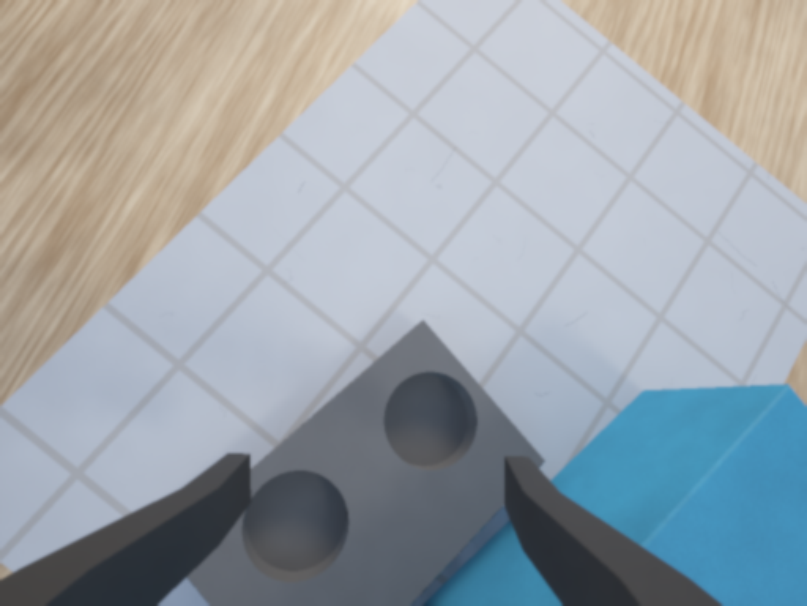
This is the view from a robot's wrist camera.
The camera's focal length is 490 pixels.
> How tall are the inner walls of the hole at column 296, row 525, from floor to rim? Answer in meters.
0.012
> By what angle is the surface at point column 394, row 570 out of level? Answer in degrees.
0
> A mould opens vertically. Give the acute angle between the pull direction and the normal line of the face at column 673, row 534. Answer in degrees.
0
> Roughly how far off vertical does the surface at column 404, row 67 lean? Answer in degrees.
90
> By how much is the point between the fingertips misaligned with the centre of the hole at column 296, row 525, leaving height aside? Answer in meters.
0.031
